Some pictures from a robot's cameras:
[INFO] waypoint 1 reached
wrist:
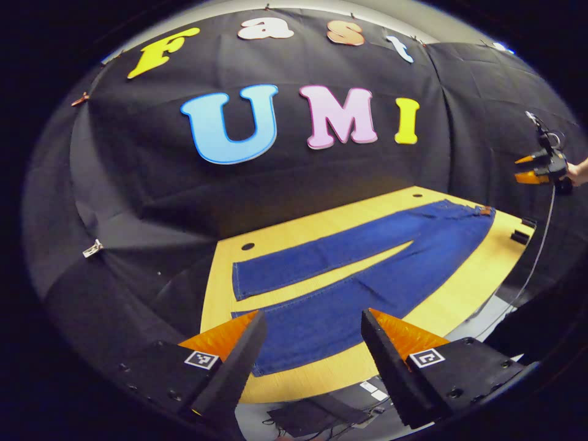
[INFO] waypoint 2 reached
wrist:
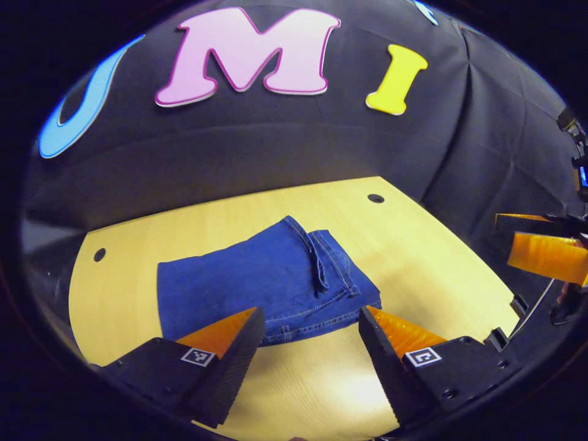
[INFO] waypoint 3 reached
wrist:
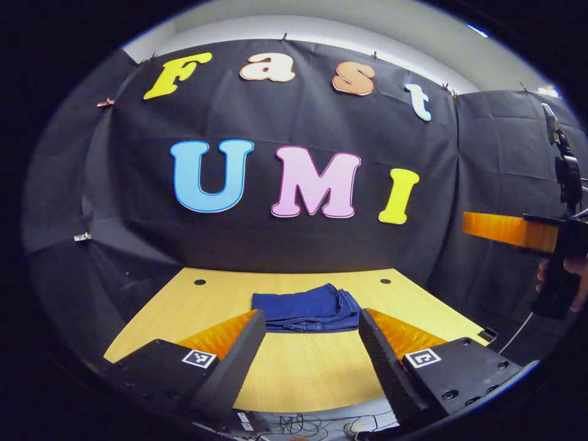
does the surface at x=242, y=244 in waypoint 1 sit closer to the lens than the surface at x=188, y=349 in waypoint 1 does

no

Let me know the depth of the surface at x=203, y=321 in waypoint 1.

approximately 14.6 inches

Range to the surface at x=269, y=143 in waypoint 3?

approximately 26.8 inches

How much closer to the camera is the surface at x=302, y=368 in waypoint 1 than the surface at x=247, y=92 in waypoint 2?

2.0 inches

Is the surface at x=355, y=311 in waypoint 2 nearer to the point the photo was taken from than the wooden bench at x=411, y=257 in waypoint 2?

yes

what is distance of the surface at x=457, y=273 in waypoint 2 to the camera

approximately 13.8 inches

